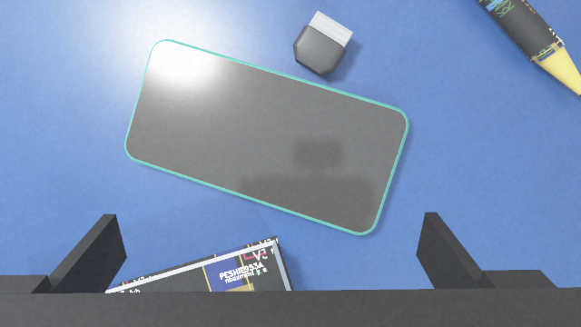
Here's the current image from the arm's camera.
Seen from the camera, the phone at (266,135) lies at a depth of 7.6 inches.
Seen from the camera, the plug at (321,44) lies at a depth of 7.2 inches.
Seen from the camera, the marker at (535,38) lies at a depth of 6.8 inches.
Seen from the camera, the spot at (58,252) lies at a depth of 8.4 inches.
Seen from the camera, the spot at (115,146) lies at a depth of 8.2 inches.
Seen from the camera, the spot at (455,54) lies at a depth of 7.5 inches.
